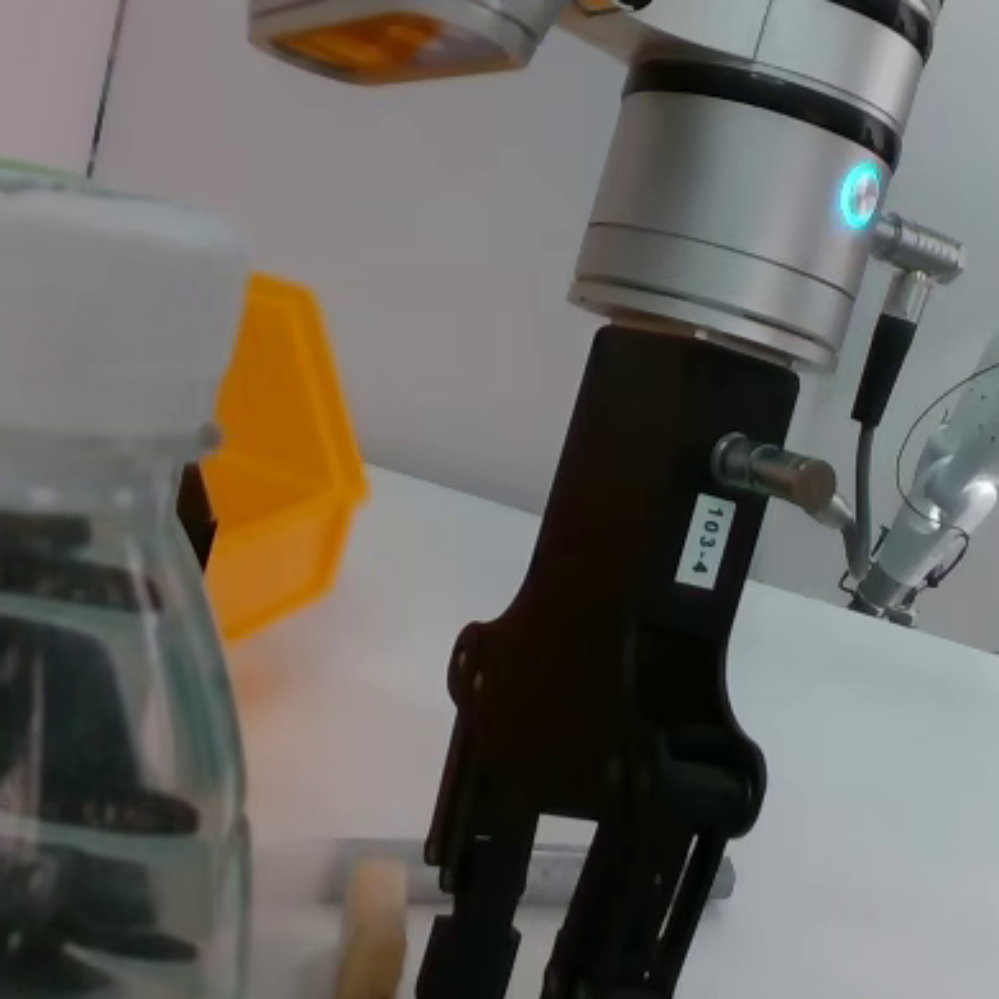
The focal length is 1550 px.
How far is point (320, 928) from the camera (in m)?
0.366
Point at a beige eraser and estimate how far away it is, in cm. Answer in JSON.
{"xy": [374, 938], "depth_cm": 33.0}
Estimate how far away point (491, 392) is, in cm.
81.8
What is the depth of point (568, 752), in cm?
31.6
